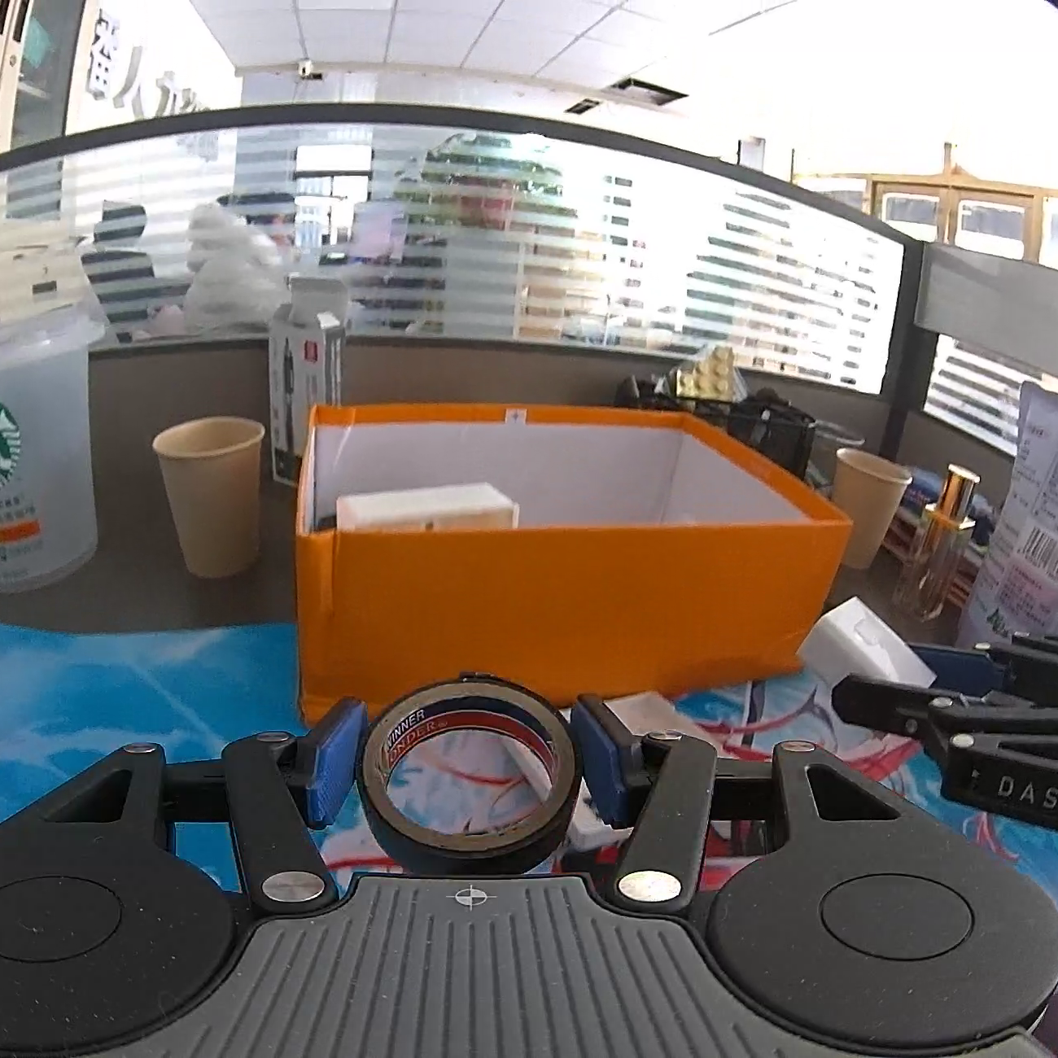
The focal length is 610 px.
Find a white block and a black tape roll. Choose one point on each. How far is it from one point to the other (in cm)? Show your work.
White block: at (428, 505), depth ≈ 29.3 cm
Black tape roll: at (470, 786), depth ≈ 25.1 cm
Gap in the image plane ≈ 12.6 cm
Depth gap = 29.3 − 25.1 = 4.2 cm
Total distance = √(gap in the image plane² + depth gap²) = √(12.6² + 4.2²) = 13.3 cm
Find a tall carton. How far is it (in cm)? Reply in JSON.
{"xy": [306, 383], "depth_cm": 46.1}
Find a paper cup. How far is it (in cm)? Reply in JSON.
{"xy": [212, 493], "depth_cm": 35.2}
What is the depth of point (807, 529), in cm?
27.4
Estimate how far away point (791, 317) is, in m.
0.56
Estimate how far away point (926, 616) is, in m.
0.40
